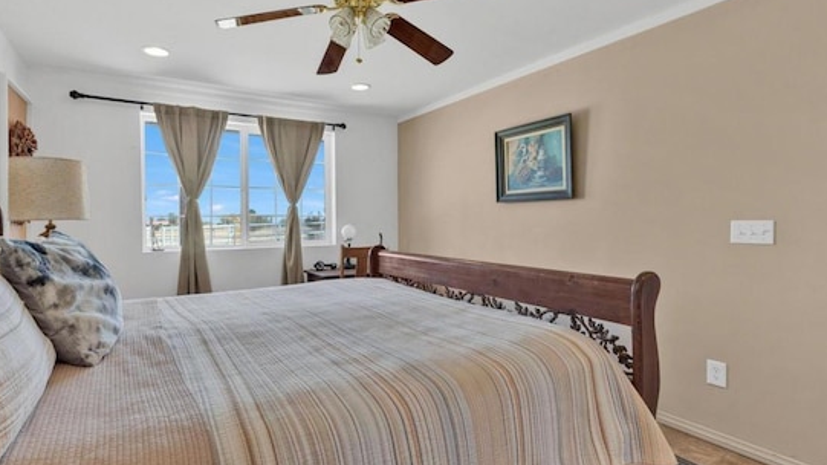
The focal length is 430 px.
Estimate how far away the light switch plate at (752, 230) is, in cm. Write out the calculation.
Edge pixels: (729, 232), (775, 232)
Actual size ≈ 22.9 cm
Size in pixels = 775 − 729 = 46 px
Depth = focal length × actual size / size in pixels = 430 × 22.9 / 46 = 214.1 cm
